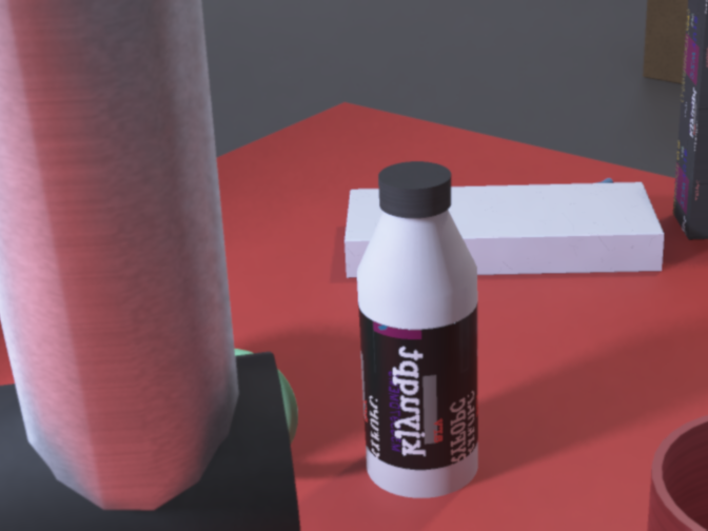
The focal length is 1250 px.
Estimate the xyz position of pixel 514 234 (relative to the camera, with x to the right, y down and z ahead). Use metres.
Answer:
(0.094, -0.018, 0.735)

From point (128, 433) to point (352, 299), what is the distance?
0.41 meters

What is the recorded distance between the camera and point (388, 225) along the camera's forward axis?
1.687ft

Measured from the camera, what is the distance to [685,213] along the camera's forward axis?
2.554 feet

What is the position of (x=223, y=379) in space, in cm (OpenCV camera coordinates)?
(-3.4, 3.0, 33.1)

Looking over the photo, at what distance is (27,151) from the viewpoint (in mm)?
270

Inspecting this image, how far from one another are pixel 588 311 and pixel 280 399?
383 mm

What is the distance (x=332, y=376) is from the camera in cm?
65.0

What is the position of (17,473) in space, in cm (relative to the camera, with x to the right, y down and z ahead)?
(-8.9, 5.5, 33.2)

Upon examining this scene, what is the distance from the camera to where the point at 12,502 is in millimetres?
330

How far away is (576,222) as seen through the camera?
74.6 cm

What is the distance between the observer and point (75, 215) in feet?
0.92

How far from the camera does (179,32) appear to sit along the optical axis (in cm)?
27.1

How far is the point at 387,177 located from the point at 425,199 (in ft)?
0.07

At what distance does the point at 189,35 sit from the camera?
0.28 metres

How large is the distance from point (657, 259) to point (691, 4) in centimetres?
15.3

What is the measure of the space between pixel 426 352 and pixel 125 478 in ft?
0.71
